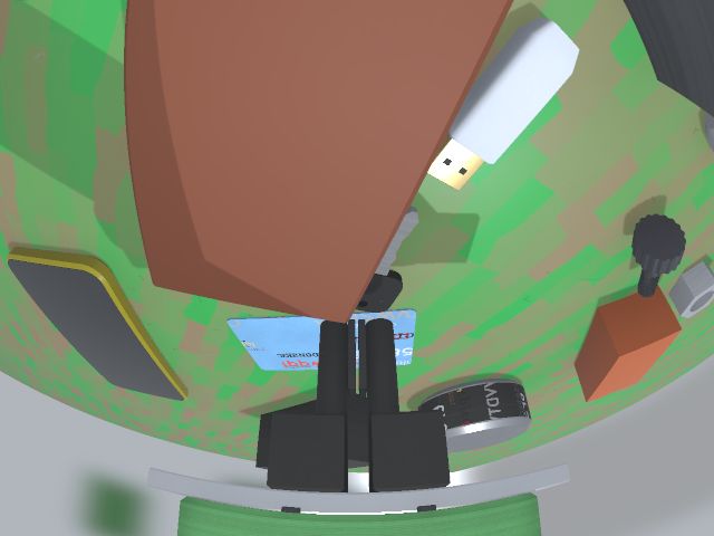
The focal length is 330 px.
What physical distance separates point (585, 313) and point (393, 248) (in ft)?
0.403

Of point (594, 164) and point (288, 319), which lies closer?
point (594, 164)

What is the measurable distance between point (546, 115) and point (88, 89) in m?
0.128

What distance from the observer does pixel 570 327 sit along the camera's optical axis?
158 mm

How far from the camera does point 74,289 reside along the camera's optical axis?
0.114 m

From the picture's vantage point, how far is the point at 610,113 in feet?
0.229

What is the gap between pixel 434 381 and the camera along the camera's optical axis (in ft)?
0.654

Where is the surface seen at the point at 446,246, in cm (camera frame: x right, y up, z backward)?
(3.1, 0.7, -11.1)

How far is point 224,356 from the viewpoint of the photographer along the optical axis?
172 mm

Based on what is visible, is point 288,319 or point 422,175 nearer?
point 422,175

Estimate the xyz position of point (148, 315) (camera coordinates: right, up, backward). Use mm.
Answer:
(-105, -24, -142)

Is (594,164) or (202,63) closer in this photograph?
(202,63)

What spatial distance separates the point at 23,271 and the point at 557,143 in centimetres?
22.9

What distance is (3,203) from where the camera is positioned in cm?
8.4

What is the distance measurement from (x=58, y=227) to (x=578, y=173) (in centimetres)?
19.6

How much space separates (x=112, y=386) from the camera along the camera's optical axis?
0.774 feet

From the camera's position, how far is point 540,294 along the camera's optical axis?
0.133m
